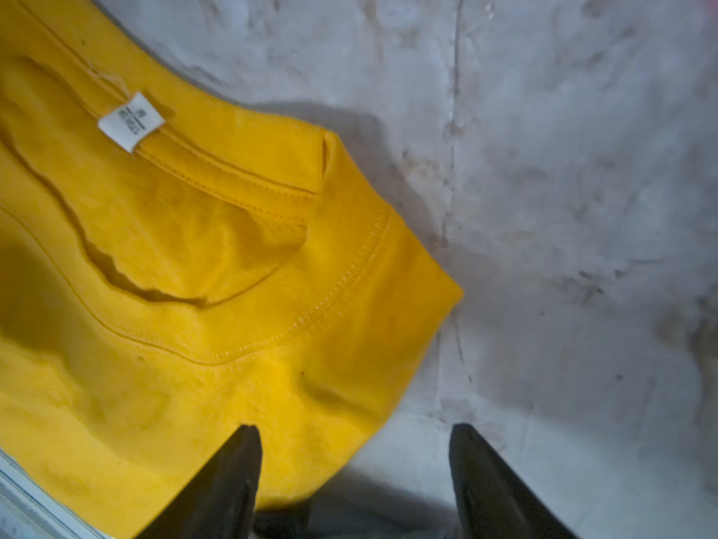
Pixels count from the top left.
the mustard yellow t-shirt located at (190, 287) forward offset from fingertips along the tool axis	3 centimeters
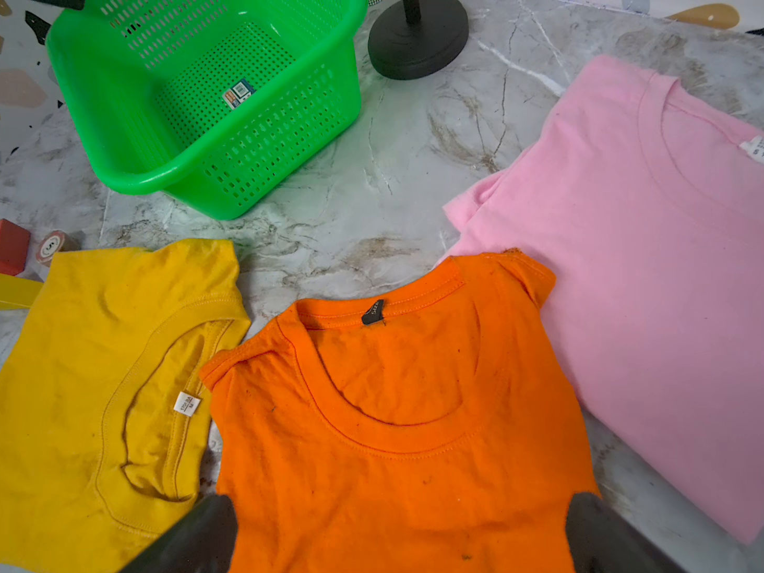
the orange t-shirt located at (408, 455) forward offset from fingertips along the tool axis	10 centimeters
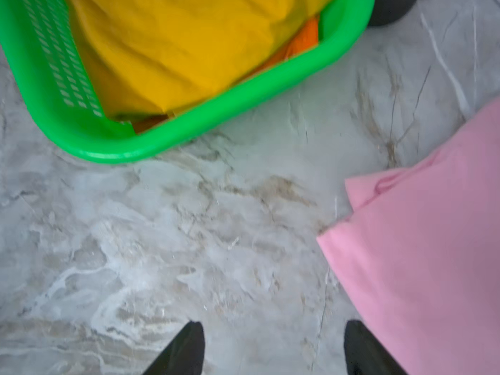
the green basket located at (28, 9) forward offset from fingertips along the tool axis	16 centimeters
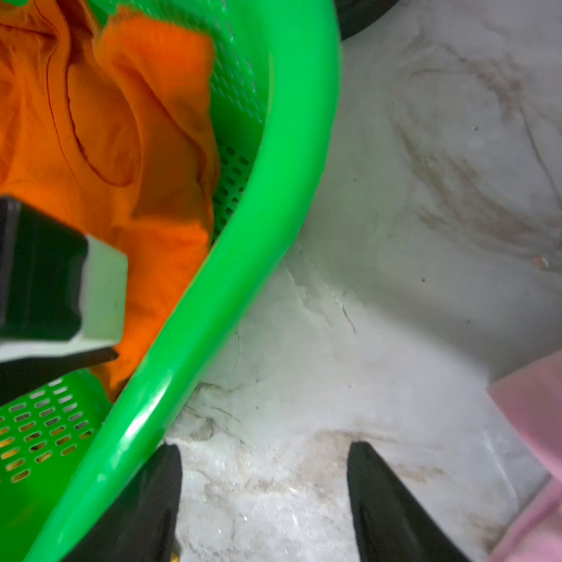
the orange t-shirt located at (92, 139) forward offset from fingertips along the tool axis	12 centimeters
